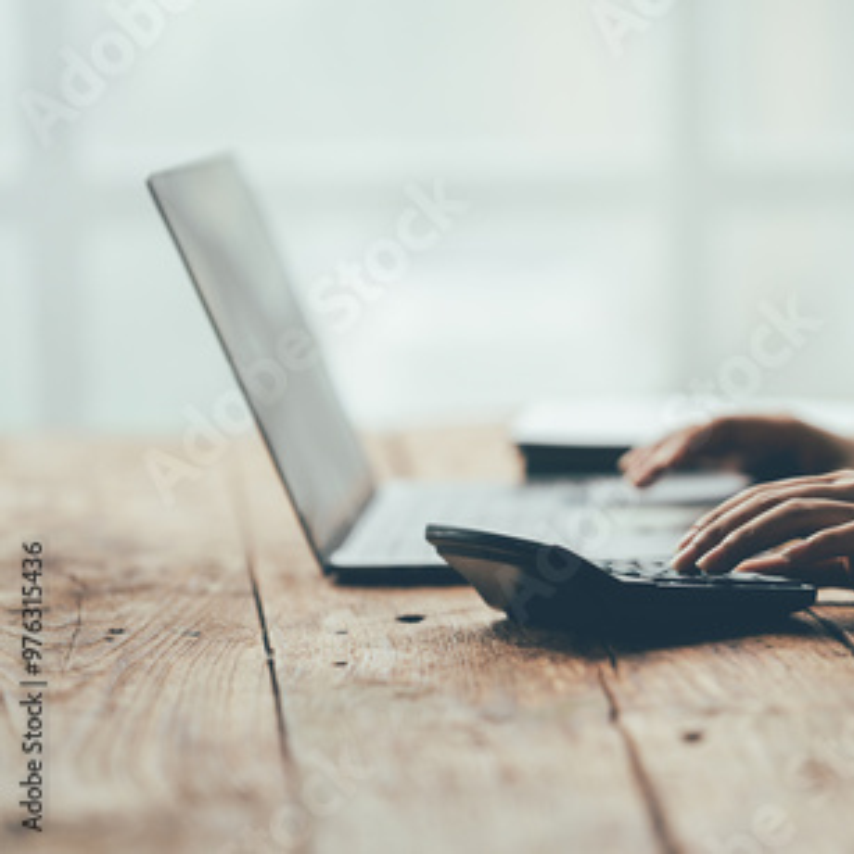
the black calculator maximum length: 17.9 centimetres
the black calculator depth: 104.7 centimetres
